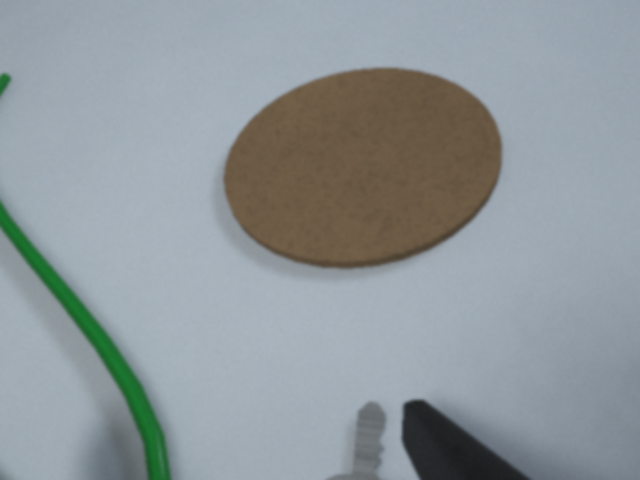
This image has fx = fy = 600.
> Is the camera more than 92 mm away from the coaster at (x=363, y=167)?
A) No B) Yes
B
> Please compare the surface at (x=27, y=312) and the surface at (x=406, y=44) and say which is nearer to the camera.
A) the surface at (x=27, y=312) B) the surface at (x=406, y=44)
A
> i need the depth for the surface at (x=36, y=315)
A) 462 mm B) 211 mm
B
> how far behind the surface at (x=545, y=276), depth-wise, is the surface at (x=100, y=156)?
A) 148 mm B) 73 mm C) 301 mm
B
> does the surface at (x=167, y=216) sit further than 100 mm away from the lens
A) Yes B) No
A
